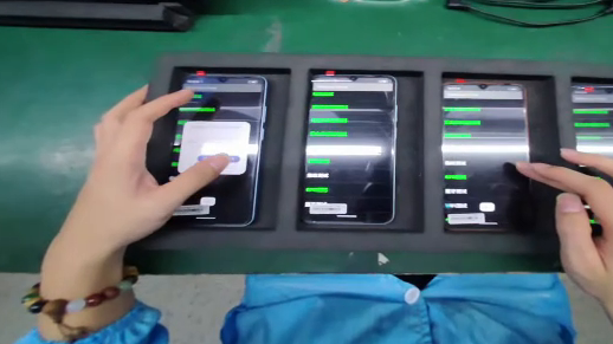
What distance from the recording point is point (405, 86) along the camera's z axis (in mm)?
316

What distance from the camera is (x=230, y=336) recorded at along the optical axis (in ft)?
1.778

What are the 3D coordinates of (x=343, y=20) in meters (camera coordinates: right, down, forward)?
(0.034, -0.198, 0.338)

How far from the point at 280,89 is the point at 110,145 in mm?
143

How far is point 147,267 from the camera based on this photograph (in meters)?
0.376

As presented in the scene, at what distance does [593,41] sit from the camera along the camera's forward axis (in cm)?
29.4

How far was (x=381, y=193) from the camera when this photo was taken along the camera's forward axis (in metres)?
0.314

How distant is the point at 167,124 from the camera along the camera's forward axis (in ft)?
1.138

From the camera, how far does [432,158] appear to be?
29.6 cm

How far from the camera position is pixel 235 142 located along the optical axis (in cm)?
34.0

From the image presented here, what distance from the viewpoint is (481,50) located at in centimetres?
31.5

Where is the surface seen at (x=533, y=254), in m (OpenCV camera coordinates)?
(0.192, 0.094, 0.299)

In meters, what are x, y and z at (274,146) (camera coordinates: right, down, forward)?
(-0.027, -0.032, 0.341)

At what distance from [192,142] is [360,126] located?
0.149 m
